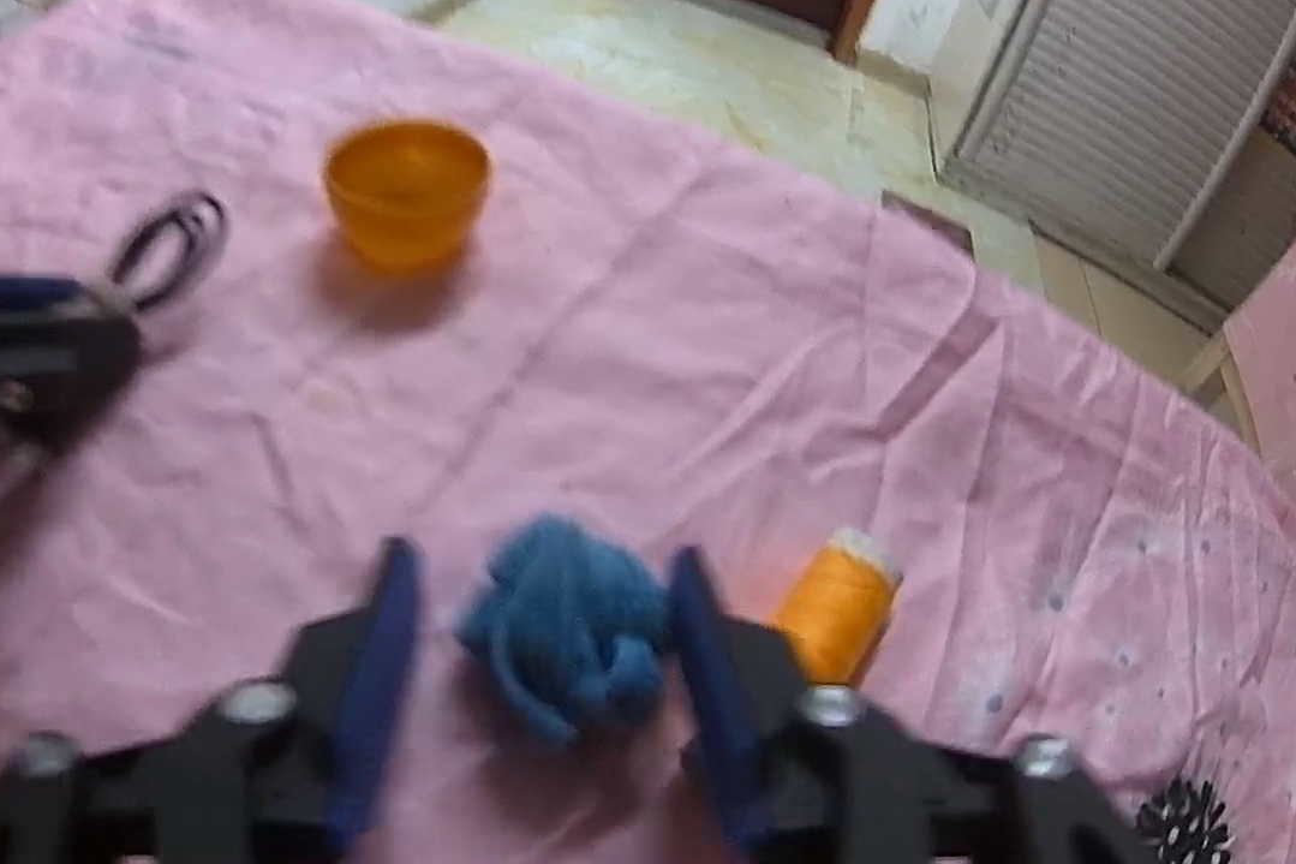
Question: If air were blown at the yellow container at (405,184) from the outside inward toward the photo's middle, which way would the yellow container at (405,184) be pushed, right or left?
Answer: right

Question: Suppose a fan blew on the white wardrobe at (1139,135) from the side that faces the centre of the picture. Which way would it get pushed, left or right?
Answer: right

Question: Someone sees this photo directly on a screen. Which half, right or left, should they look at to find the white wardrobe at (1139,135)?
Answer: right

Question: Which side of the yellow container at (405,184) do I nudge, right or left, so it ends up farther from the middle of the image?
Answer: right

